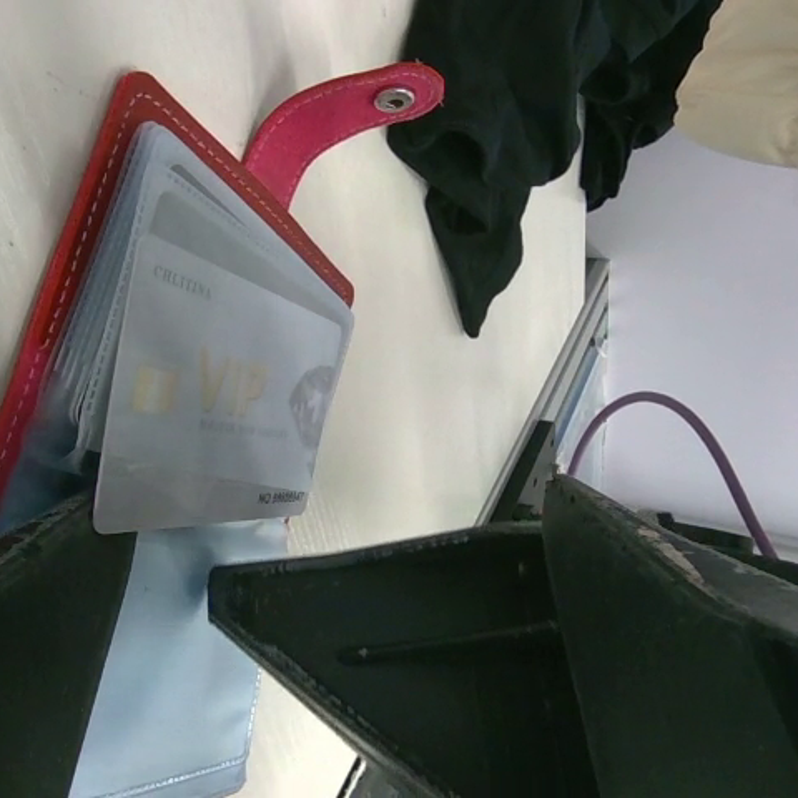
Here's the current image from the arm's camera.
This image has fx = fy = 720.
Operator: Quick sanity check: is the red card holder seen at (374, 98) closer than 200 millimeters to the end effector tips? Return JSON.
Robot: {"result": true}
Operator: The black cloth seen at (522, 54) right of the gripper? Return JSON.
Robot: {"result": true}
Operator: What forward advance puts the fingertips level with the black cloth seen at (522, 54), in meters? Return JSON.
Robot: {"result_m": 0.19}
